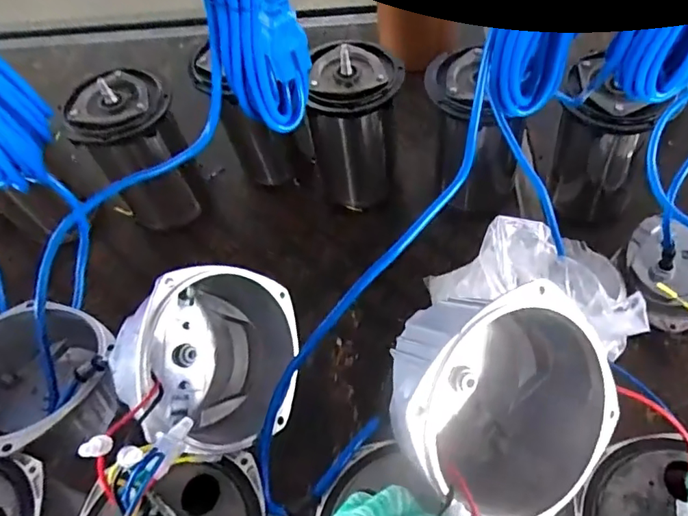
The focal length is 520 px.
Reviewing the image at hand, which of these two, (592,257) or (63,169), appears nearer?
(592,257)

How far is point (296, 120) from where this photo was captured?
49.3cm

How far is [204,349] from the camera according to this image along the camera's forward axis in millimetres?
454

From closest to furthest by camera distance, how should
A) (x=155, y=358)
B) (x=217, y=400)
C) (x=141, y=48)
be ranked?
(x=155, y=358)
(x=217, y=400)
(x=141, y=48)

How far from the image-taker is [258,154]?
83.6cm

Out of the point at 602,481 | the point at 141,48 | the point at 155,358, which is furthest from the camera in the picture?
the point at 141,48

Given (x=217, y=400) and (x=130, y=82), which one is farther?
(x=130, y=82)

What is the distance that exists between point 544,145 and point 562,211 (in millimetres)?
127

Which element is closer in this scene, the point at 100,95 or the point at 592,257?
the point at 592,257

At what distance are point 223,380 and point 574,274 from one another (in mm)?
371

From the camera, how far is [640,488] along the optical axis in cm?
33.5

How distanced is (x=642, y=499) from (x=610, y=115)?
16.77 inches

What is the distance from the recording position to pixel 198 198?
2.914 feet

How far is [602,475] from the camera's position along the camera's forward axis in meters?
0.345

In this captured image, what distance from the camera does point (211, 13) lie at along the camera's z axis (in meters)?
0.398

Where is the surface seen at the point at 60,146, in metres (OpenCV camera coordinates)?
(-0.446, -0.177, 0.864)

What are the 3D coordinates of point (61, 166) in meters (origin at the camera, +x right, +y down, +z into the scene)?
(-0.444, -0.144, 0.862)

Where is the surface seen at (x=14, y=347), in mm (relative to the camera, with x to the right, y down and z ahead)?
(-320, 87, 535)

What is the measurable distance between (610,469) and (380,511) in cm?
18.5

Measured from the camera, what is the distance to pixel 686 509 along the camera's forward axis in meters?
0.322

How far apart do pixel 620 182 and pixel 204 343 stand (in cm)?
58.2

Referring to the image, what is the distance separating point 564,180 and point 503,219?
262mm

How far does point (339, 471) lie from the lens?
36.8 cm
